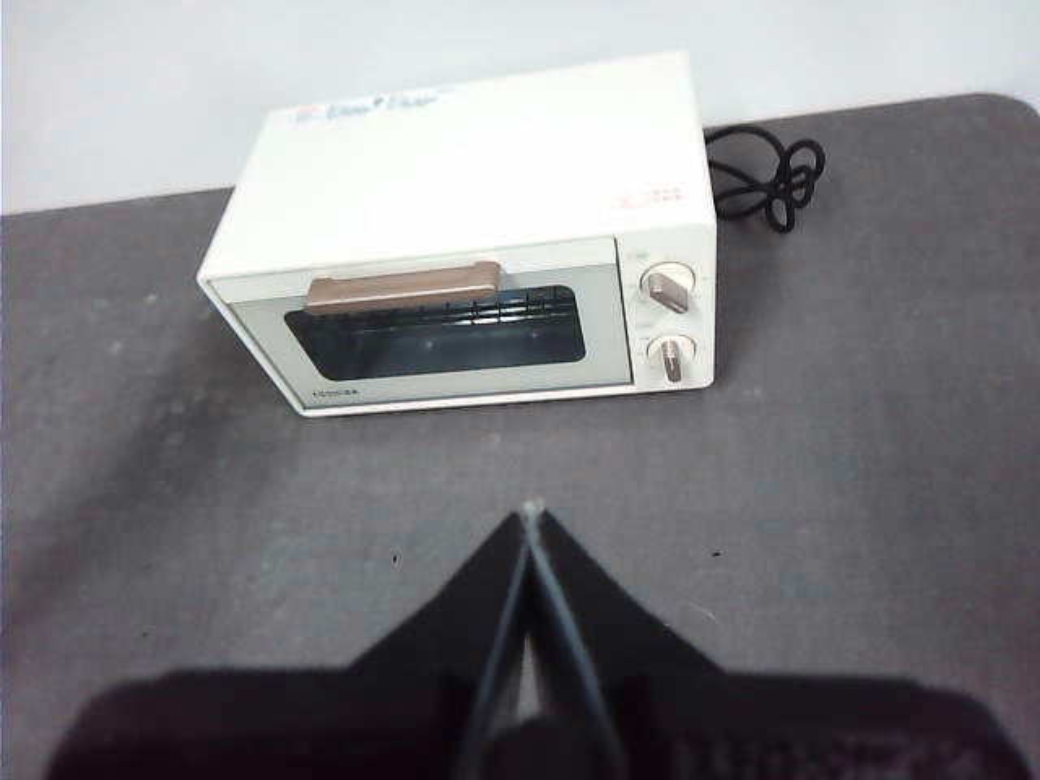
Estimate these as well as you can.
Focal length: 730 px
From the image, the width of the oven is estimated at 349 mm.
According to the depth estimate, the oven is 520 mm from the camera.
